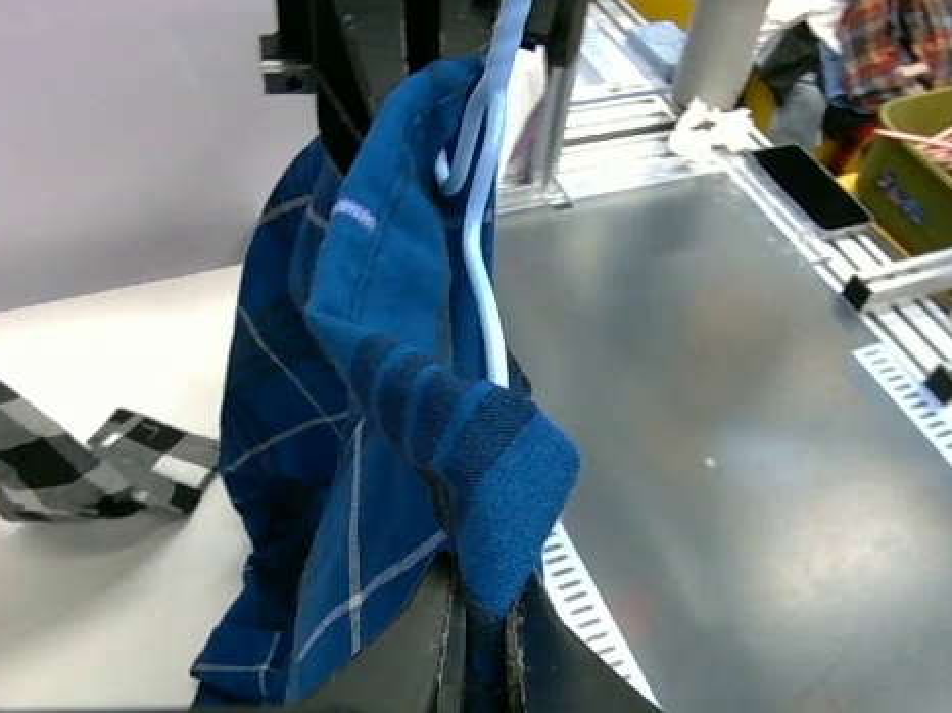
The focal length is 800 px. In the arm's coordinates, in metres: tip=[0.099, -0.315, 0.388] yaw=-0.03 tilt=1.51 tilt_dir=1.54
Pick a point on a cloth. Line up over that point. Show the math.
Cloth: pixel (405, 448)
Where the gripper would land: (481, 573)
Offset right in the image ≈ -0.014 m
Offset up in the image ≈ 0.011 m
Image right, in the arm's axes = (cos(yaw), sin(yaw)) = (cos(-0.03), sin(-0.03)) = (1.000, -0.030)
Image up, in the arm's axes = (-sin(yaw), cos(yaw)) = (0.030, 1.000)
Move = offset right · image right + offset up · image up = -0.014 · (1.000, -0.030) + 0.011 · (0.030, 1.000) = (-0.014, 0.011) m
New position = tip + move = (0.099, -0.315) + (-0.014, 0.011) = (0.085, -0.304) m
Length of the move = √((-0.014)² + 0.011²) = 0.018 m
Lined up to begin with (within 0.02 m)? 0.018 < 0.02, so yes
